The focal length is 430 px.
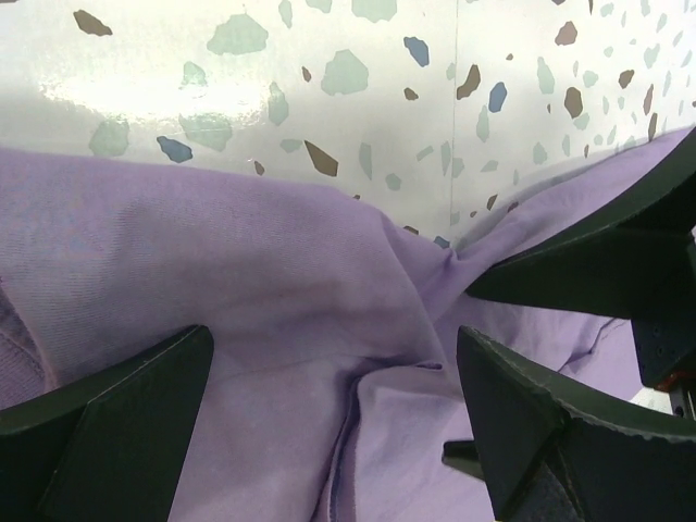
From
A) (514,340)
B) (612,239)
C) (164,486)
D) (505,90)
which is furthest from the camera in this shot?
(514,340)

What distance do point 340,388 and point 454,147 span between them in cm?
12.4

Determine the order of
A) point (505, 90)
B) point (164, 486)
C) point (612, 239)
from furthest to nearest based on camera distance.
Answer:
point (505, 90), point (612, 239), point (164, 486)

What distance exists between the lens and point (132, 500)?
3.70 inches

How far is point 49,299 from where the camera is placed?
11.3 cm

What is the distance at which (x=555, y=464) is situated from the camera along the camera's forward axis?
0.08 metres

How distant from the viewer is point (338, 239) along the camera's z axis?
16.2cm

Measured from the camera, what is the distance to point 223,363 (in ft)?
0.51

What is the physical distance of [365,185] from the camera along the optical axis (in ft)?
0.58

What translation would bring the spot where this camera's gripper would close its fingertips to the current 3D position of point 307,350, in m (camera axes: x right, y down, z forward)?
(-0.011, 0.011, 0.025)

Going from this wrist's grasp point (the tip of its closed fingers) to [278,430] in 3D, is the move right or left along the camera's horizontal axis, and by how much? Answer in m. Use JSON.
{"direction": "left", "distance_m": 0.023}

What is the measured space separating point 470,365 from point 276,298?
2.84 inches

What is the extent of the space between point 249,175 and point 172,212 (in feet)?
0.11

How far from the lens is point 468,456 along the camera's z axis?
15.4 cm

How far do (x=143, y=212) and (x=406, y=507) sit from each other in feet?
0.69

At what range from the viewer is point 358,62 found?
0.16m

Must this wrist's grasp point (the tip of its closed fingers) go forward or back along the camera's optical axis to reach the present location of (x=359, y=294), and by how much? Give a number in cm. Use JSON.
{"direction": "forward", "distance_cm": 2.7}

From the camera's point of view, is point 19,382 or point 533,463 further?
point 19,382

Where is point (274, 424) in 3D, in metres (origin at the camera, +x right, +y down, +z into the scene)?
(-0.032, 0.064, 0.170)

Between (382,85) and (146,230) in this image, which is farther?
(382,85)

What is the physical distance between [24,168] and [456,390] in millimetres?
209

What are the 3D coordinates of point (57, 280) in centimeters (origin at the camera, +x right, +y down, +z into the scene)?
(-8.0, 0.4, 11.2)

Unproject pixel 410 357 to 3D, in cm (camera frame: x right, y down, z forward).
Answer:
(2.6, 4.4, 20.1)

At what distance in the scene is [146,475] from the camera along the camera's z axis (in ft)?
0.33

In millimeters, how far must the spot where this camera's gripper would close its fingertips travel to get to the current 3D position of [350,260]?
33

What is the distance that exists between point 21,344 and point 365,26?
0.16 metres

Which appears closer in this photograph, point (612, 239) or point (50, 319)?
point (50, 319)
